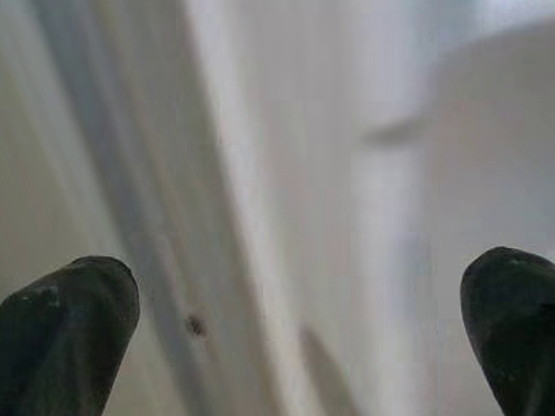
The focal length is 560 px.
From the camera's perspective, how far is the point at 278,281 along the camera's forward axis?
0.207m

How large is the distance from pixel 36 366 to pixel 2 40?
0.533ft

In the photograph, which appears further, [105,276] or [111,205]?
[111,205]

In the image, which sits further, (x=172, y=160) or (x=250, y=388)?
(x=250, y=388)

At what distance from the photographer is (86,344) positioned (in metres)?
0.074

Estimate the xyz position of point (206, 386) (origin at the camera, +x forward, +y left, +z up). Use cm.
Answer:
(26.4, 3.5, -8.8)

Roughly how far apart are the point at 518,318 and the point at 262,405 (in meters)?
0.187

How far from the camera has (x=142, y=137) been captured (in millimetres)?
197

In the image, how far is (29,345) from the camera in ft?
0.206

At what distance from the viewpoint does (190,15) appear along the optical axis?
0.532ft

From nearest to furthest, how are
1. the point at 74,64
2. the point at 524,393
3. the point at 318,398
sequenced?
the point at 524,393, the point at 74,64, the point at 318,398

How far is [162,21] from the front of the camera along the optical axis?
166 mm

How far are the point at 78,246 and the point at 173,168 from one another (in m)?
0.066

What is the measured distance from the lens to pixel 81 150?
0.680ft

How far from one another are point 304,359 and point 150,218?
0.278 ft

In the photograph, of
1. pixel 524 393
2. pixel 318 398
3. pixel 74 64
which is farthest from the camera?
pixel 318 398

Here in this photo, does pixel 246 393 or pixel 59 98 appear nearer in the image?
pixel 59 98

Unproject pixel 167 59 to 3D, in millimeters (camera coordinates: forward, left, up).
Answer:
(173, 34, 45)

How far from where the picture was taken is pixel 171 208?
0.208m

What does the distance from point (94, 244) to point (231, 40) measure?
0.358 ft

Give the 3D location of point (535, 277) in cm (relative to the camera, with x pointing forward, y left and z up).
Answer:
(8.4, -3.9, -1.1)

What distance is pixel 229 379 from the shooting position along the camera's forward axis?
0.813 feet

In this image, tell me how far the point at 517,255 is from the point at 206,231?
13.1 cm
